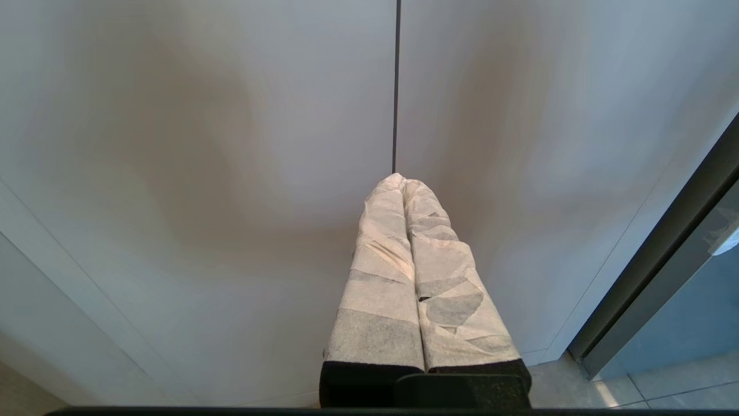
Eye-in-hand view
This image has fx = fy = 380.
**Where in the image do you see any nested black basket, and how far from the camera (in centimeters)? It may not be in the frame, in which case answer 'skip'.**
skip

**What distance is there between the point at [244, 184] and the point at [16, 66], in centimeters?**
23.8

**Find a pale cabinet door and give the pixel. It may not be in the frame, in which case answer 'skip'.**
[199, 172]

